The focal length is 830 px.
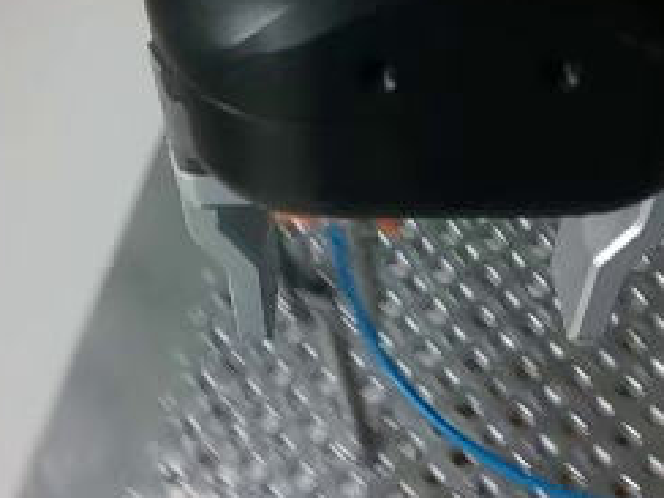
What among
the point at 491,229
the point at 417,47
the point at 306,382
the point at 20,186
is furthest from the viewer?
the point at 20,186

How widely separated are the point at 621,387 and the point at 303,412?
5.06 inches

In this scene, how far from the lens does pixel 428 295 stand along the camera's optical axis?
357 mm

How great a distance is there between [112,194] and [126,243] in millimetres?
31

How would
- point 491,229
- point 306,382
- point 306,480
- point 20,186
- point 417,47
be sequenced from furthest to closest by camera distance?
1. point 20,186
2. point 491,229
3. point 306,382
4. point 306,480
5. point 417,47

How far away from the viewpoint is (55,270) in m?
0.386

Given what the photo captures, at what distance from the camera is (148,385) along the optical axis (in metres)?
0.351

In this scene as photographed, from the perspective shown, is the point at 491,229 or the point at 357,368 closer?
the point at 357,368

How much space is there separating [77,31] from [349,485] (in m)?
0.300

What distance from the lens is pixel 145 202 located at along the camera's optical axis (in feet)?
1.313

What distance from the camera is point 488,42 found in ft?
0.251

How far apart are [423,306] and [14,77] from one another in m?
0.260

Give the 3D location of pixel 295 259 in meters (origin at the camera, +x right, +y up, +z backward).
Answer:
(-0.017, -0.005, -0.374)

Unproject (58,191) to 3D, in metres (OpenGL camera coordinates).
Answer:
(-0.134, 0.028, -0.410)

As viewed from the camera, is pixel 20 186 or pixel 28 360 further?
pixel 20 186

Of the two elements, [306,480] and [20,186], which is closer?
[306,480]

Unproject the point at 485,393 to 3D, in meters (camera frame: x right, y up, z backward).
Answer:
(0.062, -0.058, -0.332)

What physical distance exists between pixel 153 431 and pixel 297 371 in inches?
2.50

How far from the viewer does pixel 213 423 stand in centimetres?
33.9

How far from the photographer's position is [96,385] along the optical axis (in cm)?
35.4

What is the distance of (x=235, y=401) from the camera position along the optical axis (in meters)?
0.342

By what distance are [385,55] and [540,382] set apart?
27.5 centimetres

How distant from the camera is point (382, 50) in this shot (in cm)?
7.7
